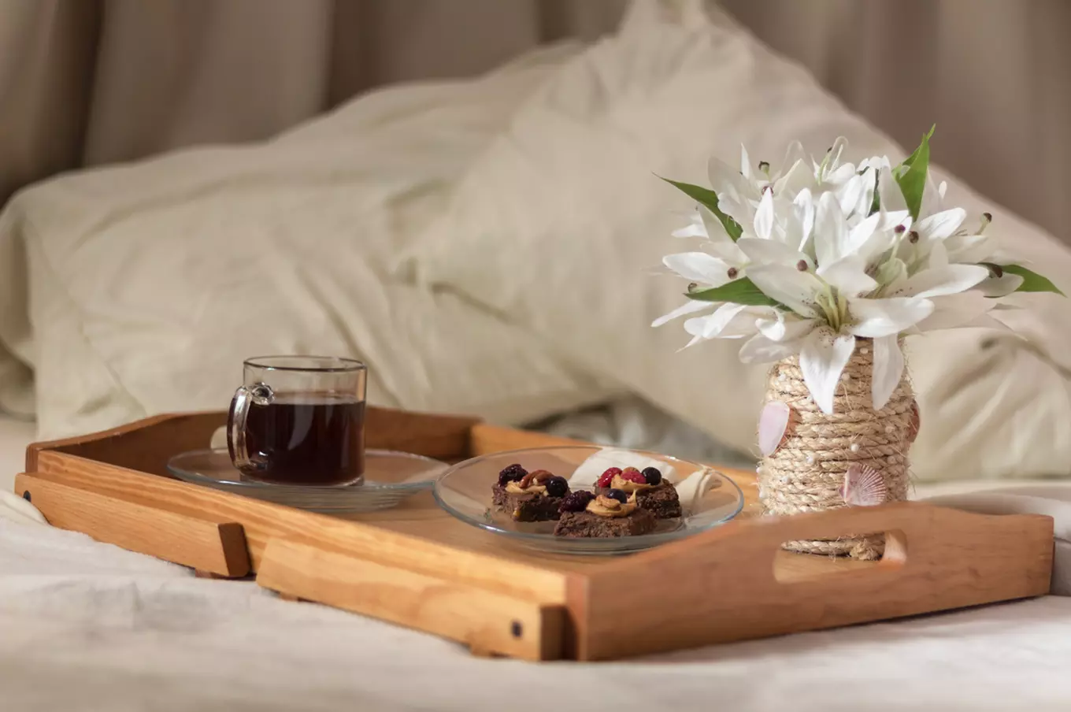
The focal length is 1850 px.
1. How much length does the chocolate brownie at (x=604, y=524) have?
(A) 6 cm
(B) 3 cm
(A) 6 cm
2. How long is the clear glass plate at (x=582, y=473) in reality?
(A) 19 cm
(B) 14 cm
(A) 19 cm
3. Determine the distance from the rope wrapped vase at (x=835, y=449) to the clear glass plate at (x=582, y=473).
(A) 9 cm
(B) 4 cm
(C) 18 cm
(C) 18 cm
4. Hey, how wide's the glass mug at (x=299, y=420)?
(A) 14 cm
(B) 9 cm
(B) 9 cm
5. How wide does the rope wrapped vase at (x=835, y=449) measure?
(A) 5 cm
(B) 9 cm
(B) 9 cm
